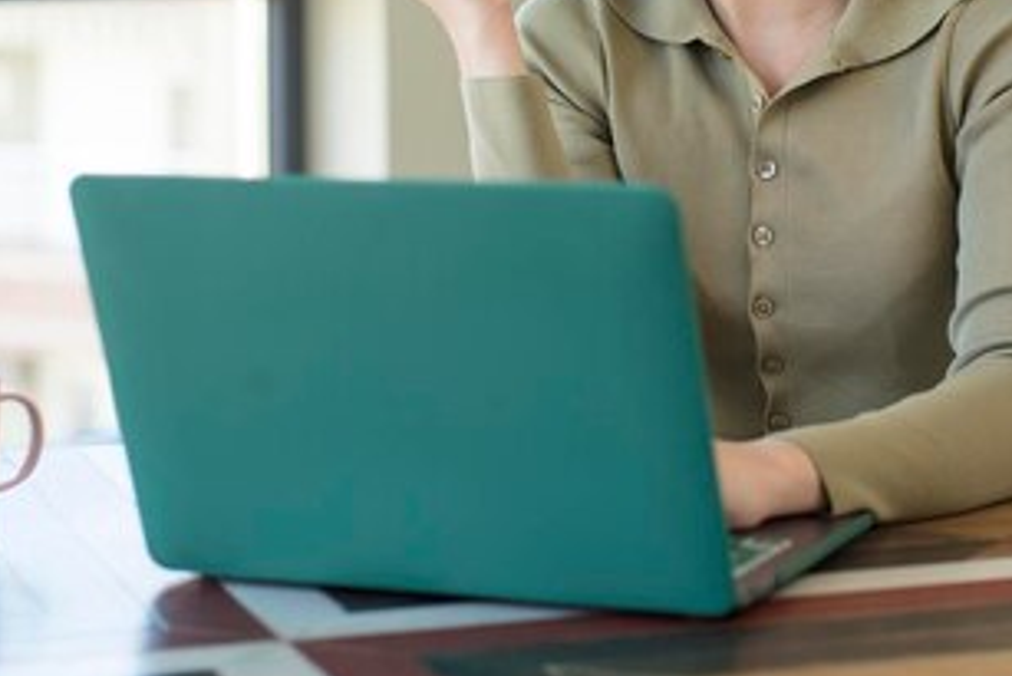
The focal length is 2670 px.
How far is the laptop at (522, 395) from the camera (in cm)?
116.5
